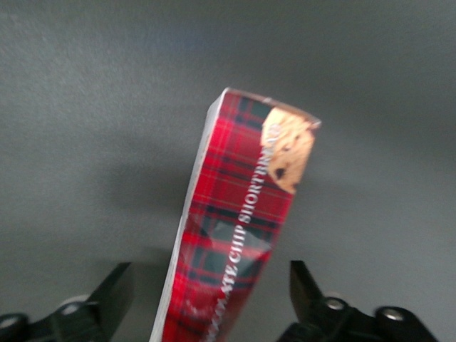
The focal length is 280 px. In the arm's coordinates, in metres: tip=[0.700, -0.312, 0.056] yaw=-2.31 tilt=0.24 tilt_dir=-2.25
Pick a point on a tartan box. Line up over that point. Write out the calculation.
Tartan box: at (238, 214)
Spot straight below the gripper: (209, 263)
Offset right in the picture ≈ 0.014 m
Offset up in the picture ≈ 0.032 m
Picture right, in the arm's axes = (cos(yaw), sin(yaw)) = (cos(-2.31), sin(-2.31)) = (-0.674, -0.739)
Picture up, in the arm's axes = (-sin(yaw), cos(yaw)) = (0.739, -0.674)
Move = offset right * picture right + offset up * picture up = 0.014 * (-0.674, -0.739) + 0.032 * (0.739, -0.674) = (0.014, -0.032) m
Target = tip + move = (0.700, -0.312) + (0.014, -0.032) = (0.714, -0.344) m
Length of the move = sqrt(0.014^2 + (-0.032)^2) = 0.035 m
Lined up already (within 0.02 m)? 0.035 >= 0.02, so no
